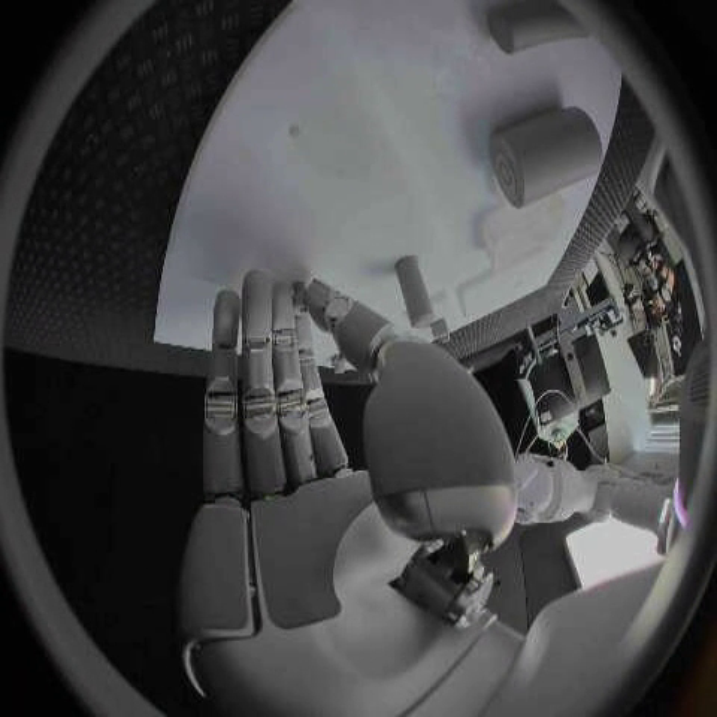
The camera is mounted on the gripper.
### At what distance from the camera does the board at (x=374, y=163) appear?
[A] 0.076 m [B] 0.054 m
[A] 0.076 m

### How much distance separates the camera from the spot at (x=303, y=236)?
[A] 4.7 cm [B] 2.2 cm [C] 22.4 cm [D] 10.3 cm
[D] 10.3 cm

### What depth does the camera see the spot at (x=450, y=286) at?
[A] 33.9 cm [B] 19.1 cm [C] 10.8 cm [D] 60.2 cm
[B] 19.1 cm

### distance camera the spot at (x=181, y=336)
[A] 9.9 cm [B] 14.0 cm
[B] 14.0 cm

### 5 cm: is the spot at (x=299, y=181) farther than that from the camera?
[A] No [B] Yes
[B] Yes

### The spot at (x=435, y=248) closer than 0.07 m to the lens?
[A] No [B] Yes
[A] No

